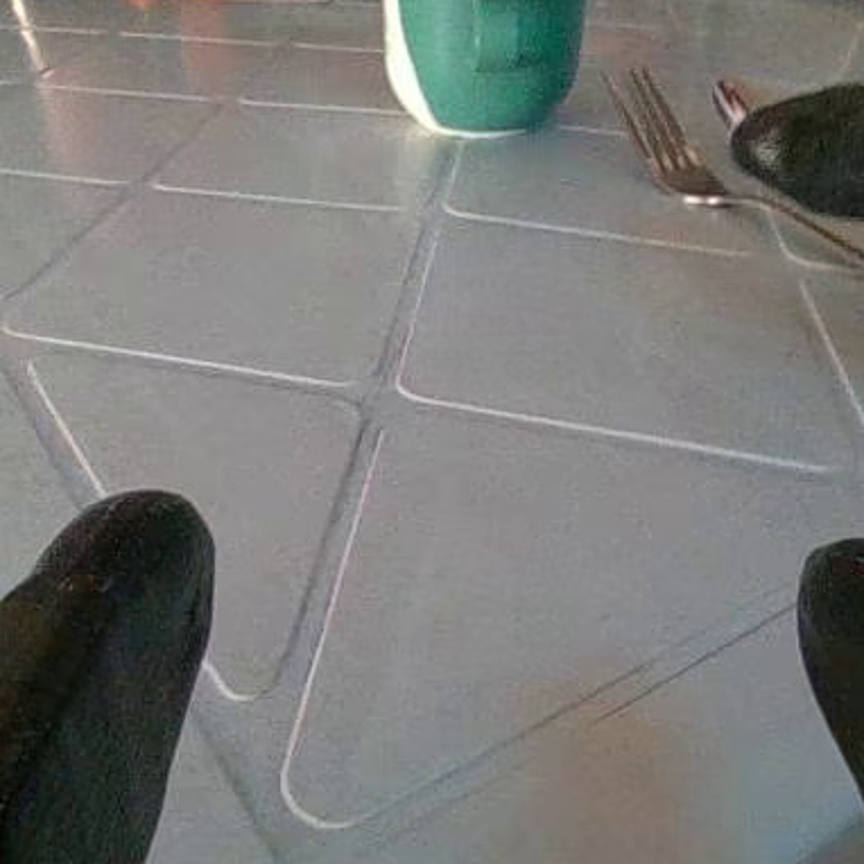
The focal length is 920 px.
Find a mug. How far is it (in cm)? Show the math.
Position in the image: (485, 39)
Edges: (385, 48), (580, 48)
Size in the image = 580 - 385 = 195 px
Physical size ≈ 7.3 cm
Depth = focal length × physical size / size in the image = 920 × 7.3 / 195 = 34.4 cm
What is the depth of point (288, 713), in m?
0.14
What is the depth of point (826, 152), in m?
0.21
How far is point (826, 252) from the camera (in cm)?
27.3
